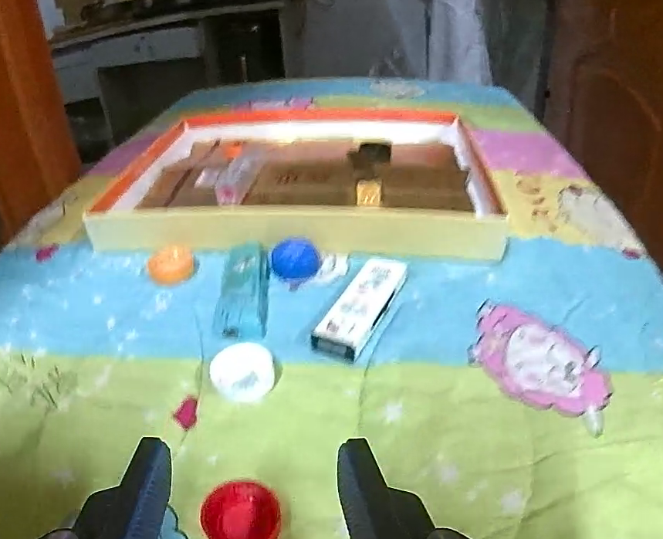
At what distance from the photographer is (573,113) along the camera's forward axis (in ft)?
3.446

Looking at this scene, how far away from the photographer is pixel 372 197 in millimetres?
368

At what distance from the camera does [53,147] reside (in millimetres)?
427

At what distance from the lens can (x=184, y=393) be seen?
8.79 inches

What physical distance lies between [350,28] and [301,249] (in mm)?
2134

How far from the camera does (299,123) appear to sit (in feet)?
1.630

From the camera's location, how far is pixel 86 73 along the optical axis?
177.1cm

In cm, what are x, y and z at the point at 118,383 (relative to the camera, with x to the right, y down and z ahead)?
(-11.2, 5.9, 22.8)

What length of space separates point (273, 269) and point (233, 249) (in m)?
0.034

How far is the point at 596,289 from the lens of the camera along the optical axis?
28.6 centimetres

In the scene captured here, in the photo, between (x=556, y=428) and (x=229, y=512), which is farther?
(x=556, y=428)

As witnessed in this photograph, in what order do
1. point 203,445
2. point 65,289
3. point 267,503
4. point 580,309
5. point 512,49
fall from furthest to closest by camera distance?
point 512,49 > point 65,289 > point 580,309 > point 203,445 > point 267,503

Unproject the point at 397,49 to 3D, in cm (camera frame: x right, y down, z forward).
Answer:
(34.7, -107.1, 214.4)

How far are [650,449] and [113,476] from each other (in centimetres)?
25.7

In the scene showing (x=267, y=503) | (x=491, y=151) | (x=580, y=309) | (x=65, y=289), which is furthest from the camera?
(x=491, y=151)

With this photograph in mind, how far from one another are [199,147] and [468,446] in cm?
42.7

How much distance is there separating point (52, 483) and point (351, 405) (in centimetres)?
14.7

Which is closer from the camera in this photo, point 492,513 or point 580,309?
point 492,513

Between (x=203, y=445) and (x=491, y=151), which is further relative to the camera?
(x=491, y=151)

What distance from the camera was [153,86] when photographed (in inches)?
75.52

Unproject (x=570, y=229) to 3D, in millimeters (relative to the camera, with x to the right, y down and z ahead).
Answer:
(193, -36, 348)

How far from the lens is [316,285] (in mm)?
291

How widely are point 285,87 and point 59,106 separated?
38.8cm
